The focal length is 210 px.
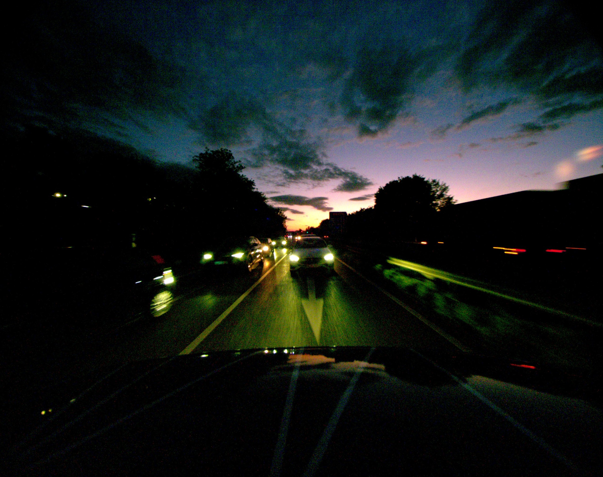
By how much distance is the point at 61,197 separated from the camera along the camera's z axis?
82.9 ft

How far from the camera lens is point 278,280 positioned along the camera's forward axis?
26.0 ft

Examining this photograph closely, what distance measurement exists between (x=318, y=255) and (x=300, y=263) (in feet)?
3.03

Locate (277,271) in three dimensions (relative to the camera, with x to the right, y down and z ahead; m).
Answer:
(-1.19, 1.43, 9.89)

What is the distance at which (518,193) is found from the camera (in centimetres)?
1153

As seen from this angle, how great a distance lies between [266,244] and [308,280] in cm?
1042

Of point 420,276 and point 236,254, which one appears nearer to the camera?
point 420,276

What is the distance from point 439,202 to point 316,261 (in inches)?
1257

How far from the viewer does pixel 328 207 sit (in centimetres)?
3054

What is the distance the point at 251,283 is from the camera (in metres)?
7.52

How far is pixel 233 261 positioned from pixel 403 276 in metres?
6.13

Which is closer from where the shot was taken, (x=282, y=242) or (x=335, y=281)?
(x=335, y=281)

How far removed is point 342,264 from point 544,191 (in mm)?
10469

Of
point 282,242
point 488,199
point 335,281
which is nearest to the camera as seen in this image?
point 335,281

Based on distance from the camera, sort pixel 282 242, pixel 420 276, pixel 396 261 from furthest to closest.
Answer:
pixel 282 242
pixel 396 261
pixel 420 276

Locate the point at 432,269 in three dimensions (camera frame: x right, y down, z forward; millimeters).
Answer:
(3126, 679, 5108)

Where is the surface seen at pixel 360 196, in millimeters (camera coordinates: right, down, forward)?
(3833, -2933, 13956)

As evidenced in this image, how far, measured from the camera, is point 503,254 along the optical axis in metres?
12.5

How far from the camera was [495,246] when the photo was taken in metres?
13.4

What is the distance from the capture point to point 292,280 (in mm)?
7824

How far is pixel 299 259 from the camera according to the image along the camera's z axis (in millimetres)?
8334

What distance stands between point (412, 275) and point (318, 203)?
25219 mm

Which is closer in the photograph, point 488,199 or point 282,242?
point 488,199
